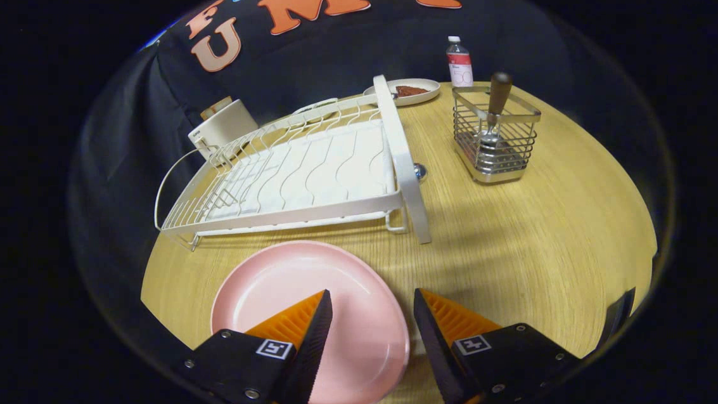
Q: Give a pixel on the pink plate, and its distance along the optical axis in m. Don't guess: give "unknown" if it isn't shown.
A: (286,290), 0.171m
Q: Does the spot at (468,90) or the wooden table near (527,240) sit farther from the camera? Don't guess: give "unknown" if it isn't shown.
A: spot at (468,90)
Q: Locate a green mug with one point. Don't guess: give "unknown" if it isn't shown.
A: unknown
